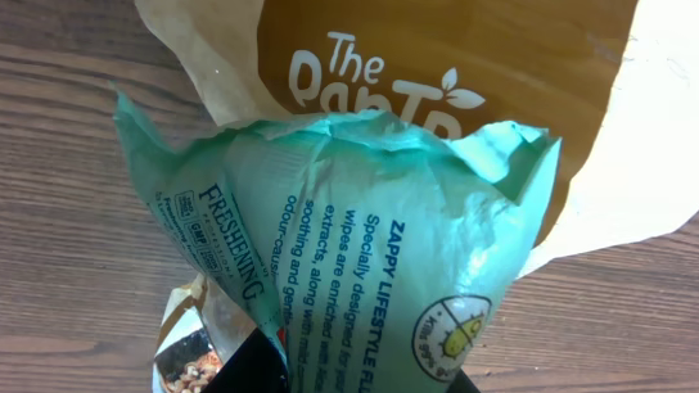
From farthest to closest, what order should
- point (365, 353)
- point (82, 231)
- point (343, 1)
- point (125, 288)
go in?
1. point (125, 288)
2. point (82, 231)
3. point (343, 1)
4. point (365, 353)

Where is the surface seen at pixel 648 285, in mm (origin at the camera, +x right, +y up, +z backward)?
(167, -50, -235)

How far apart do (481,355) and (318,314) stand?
0.233m

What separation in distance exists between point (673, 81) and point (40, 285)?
0.303 meters

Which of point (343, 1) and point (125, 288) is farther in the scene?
point (125, 288)

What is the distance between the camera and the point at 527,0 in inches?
5.74

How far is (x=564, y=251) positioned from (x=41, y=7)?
246mm

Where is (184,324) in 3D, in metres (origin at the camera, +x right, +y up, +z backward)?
(-0.071, -0.055, -0.178)

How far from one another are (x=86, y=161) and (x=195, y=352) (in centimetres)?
9.3

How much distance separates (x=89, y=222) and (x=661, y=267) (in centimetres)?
29.3

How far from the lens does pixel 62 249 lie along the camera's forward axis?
19.6 cm

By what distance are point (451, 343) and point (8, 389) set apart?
0.311 m

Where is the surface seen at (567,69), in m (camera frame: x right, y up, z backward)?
(0.083, 0.048, -0.158)

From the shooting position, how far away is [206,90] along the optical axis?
15.2cm

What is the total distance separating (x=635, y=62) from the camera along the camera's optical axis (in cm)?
16.0

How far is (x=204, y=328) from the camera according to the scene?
0.582 ft

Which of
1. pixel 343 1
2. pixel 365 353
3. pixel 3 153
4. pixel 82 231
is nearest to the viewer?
pixel 365 353

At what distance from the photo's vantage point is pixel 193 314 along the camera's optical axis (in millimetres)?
178

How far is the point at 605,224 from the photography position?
20.4cm

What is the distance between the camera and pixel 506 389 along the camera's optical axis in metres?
0.280

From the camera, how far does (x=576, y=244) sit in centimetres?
21.1

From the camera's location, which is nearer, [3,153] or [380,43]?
[380,43]

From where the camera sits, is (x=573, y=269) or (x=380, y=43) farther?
(x=573, y=269)
